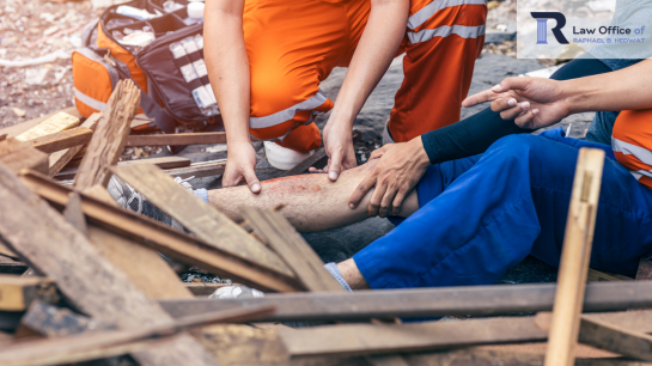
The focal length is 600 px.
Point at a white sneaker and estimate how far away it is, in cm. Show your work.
Pixel: (284, 156)
Edges: (264, 152), (306, 158)
Size in pixels = √((306 - 264)² + (158 - 152)²) = 42 px
Actual size ≈ 9.6 cm
Depth = focal length × actual size / size in pixels = 600 × 9.6 / 42 = 137.1 cm
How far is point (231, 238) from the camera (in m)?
0.763
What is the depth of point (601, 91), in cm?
91.4
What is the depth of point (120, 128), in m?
0.920
